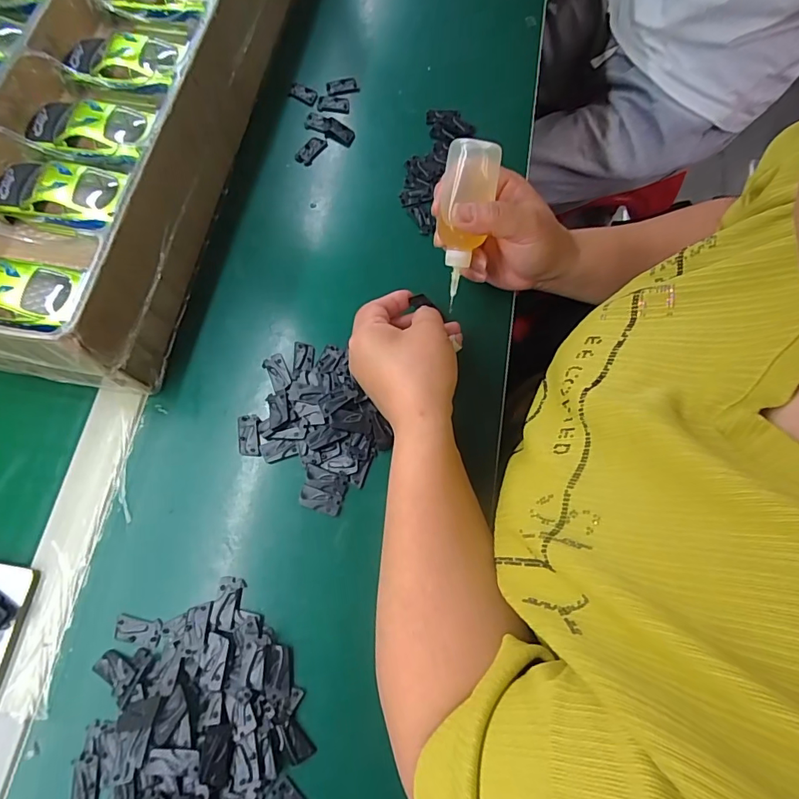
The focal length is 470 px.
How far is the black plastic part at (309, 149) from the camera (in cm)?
48.6
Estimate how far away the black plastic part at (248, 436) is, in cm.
39.2
